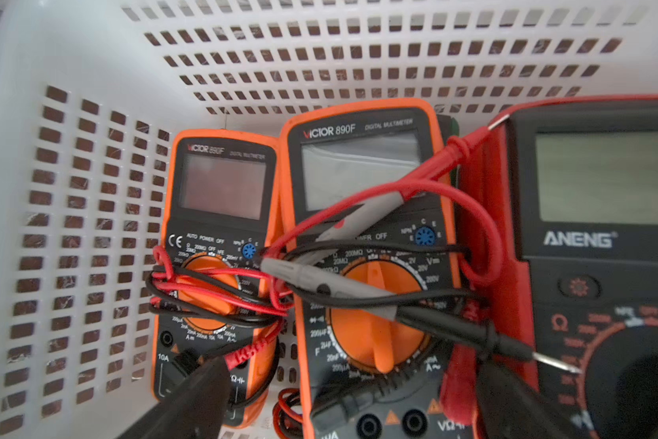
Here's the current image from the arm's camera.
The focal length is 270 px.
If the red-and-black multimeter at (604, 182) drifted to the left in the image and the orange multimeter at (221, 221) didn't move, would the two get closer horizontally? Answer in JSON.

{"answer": "yes"}

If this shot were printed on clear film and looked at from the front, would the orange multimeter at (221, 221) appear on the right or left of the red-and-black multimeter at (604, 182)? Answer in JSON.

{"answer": "left"}

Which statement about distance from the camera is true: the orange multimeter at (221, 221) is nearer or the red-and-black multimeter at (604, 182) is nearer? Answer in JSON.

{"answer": "the red-and-black multimeter is nearer"}

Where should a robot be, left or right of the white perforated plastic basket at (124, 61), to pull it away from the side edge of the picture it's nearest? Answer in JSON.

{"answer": "right"}

